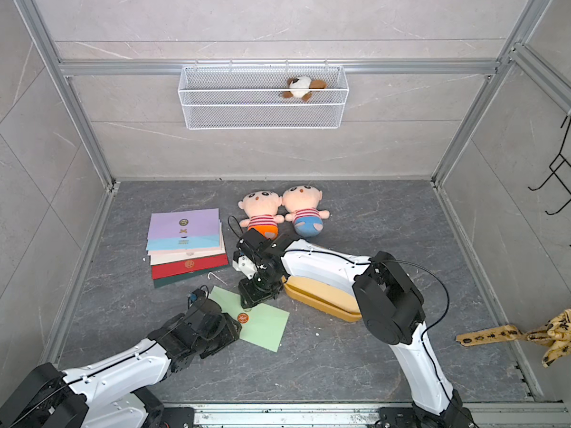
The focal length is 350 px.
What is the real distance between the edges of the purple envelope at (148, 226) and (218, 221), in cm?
22.3
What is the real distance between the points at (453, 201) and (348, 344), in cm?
68.6
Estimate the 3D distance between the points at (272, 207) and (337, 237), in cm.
22.2
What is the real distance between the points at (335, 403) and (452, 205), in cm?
80.8
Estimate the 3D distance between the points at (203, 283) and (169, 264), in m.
0.114
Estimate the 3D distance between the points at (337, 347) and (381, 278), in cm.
34.8
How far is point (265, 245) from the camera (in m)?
0.785
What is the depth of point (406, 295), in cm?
57.4
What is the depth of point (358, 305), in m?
0.562
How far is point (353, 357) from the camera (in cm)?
84.7
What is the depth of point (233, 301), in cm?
94.5
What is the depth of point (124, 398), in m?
0.624
